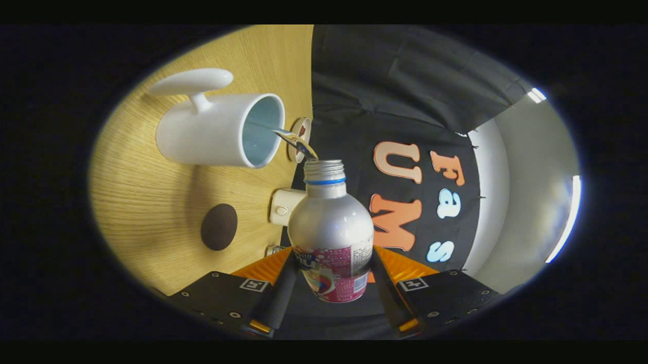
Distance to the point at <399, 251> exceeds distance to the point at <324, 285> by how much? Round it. 63 cm
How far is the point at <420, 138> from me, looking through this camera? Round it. 91 cm
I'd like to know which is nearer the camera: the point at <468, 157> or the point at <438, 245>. the point at <438, 245>
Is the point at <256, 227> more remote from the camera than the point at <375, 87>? no
